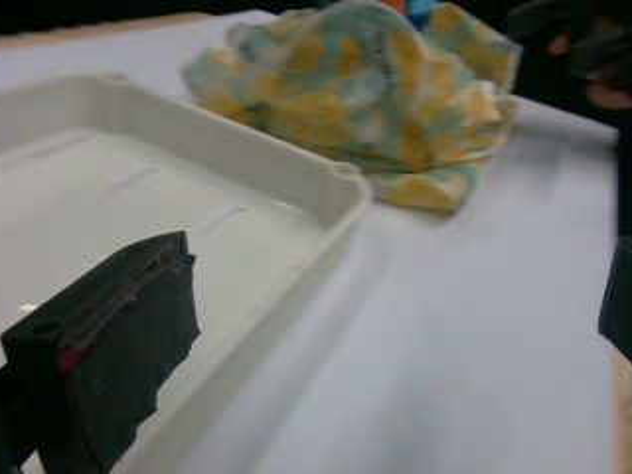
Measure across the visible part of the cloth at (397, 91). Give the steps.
Real span ≈ 19.4 cm
Edge pixels: (268, 23), (495, 143)
Apparent span = √((495 − 268)² + (143 − 23)²) = 257 px
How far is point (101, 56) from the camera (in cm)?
39.2
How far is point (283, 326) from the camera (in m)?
0.184
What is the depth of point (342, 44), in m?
0.244
